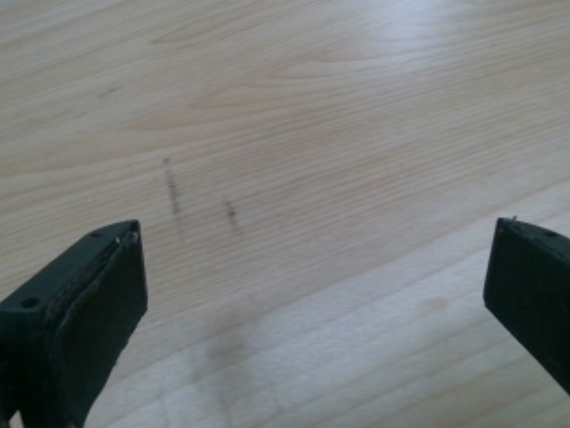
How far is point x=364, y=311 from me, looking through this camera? That's 13.0 centimeters.
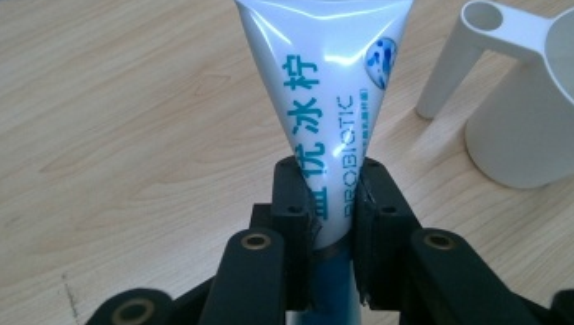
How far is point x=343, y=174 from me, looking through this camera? That's 8.8 centimeters.
